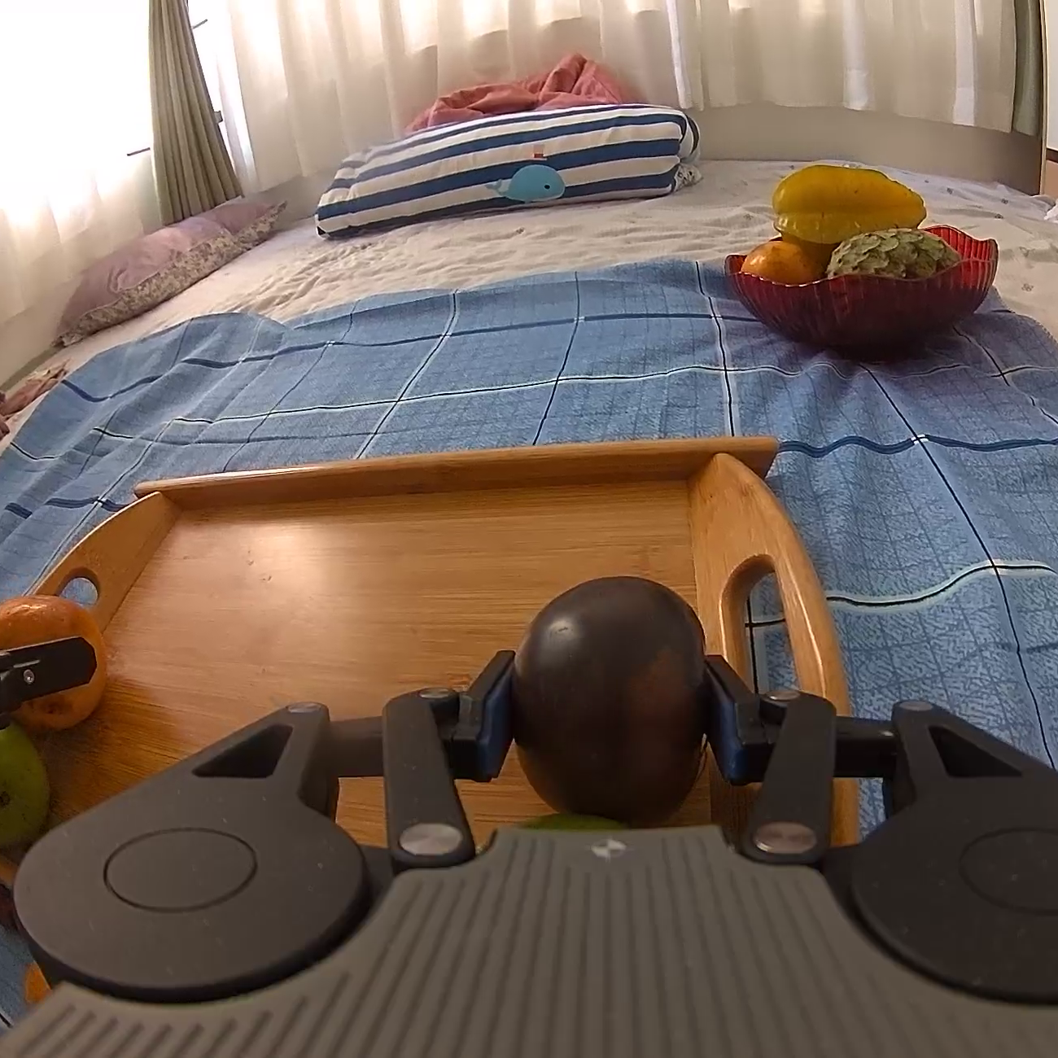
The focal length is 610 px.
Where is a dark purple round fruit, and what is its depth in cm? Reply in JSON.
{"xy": [609, 699], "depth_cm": 11.0}
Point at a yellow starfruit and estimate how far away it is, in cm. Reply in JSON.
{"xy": [846, 199], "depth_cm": 39.1}
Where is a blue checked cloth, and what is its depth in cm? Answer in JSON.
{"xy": [983, 505], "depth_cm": 24.5}
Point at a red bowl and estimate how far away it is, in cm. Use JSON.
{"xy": [862, 305], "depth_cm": 35.6}
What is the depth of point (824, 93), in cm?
118.1
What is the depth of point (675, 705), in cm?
11.2
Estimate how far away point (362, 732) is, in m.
0.089
